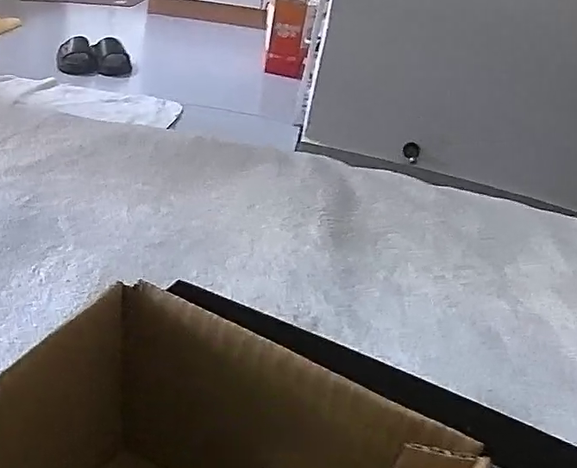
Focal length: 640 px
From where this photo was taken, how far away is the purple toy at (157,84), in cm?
Can't see any purple toy.
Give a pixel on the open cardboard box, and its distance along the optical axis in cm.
(198,371), 22.3 cm
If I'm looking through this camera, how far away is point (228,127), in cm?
About 165.0 cm.
